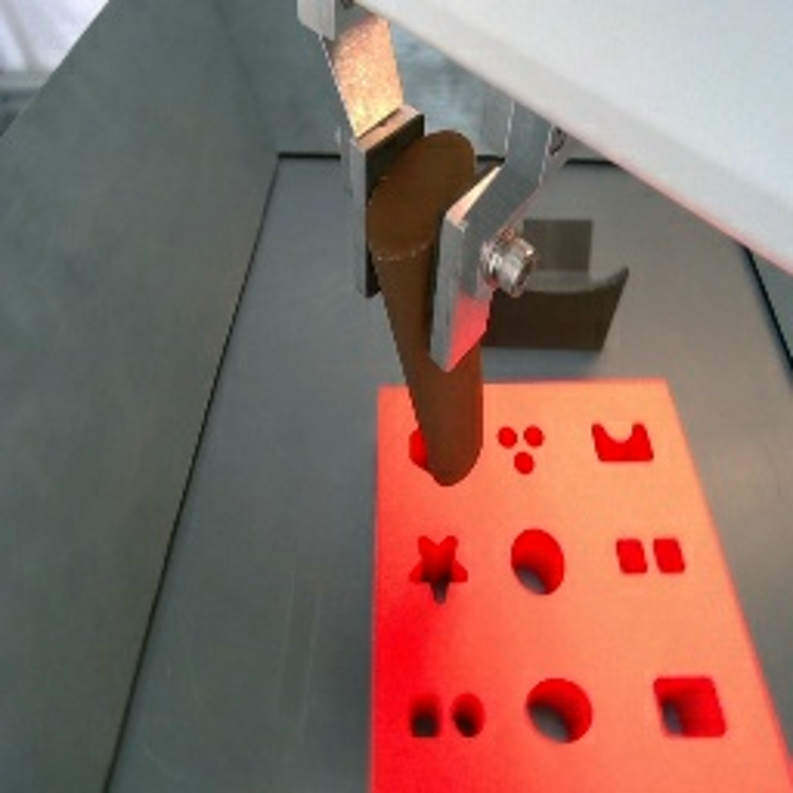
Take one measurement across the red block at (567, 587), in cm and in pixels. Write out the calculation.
Physical span ≈ 22.8 cm
Opposite edges: (376, 587), (732, 587)
Apparent span = 732 − 376 = 356 px
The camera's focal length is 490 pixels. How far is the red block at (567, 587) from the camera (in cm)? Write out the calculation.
Depth = focal length × physical span ÷ apparent span = 490 × 22.8 ÷ 356 = 31.4 cm
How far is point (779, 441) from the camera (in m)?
0.41
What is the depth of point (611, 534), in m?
0.33
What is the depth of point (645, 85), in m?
0.06
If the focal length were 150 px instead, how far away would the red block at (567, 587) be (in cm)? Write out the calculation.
Depth = focal length × physical span ÷ apparent span = 150 × 22.8 ÷ 356 = 9.6 cm
